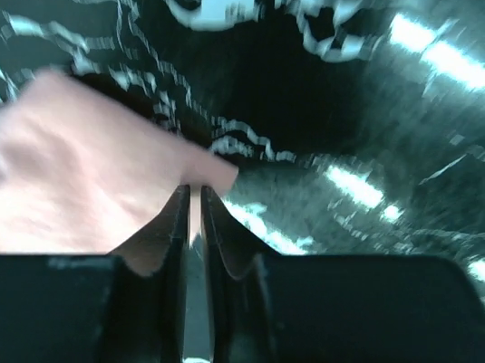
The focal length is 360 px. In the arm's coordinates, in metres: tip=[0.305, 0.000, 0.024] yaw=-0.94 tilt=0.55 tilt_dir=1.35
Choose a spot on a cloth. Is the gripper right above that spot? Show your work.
Cloth: pixel (56, 170)
Where the gripper would land: (196, 192)
Offset right in the picture ≈ -0.068 m
Offset up in the picture ≈ 0.000 m
Picture right, in the arm's axes = (cos(yaw), sin(yaw)) = (cos(-0.94), sin(-0.94)) = (0.590, -0.808)
Picture up, in the arm's axes = (-sin(yaw), cos(yaw)) = (0.808, 0.590)
Move = offset right × picture right + offset up × picture up = -0.068 × (0.590, -0.808) + 0.000 × (0.808, 0.590) = (-0.040, 0.055) m
Goal = tip + move = (0.305, 0.000) + (-0.040, 0.055) = (0.265, 0.055) m
Distance to move = √((-0.040)² + 0.055²) = 0.068 m
Lined up (within 0.02 m)? 0.068 ≥ 0.02, so no
